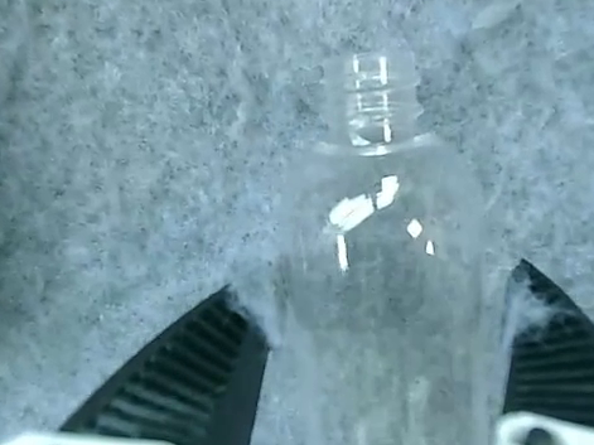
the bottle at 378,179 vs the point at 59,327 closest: the bottle at 378,179
